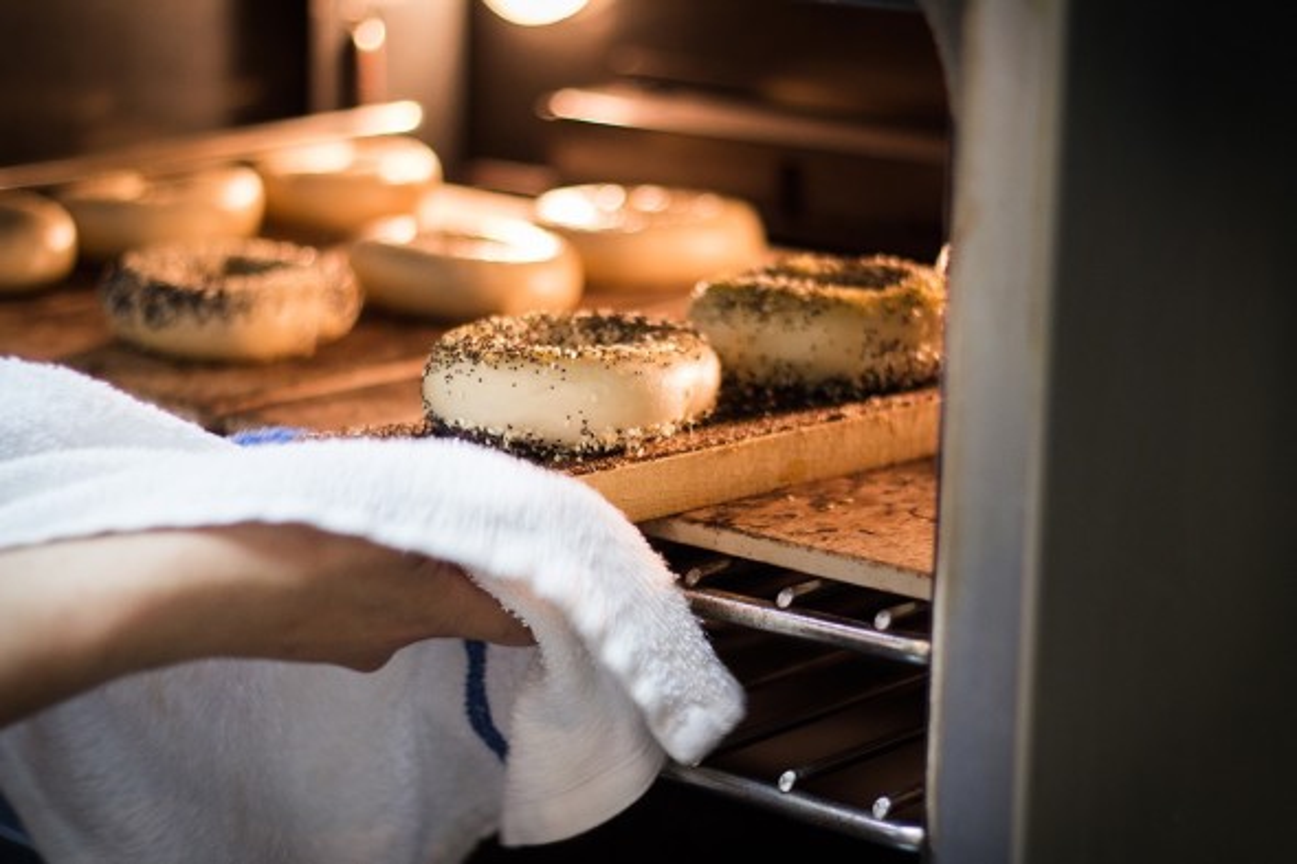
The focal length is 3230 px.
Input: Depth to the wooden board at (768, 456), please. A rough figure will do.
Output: 113 cm
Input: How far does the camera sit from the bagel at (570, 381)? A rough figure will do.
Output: 111 cm
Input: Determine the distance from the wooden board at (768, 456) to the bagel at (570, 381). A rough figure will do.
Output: 8 cm
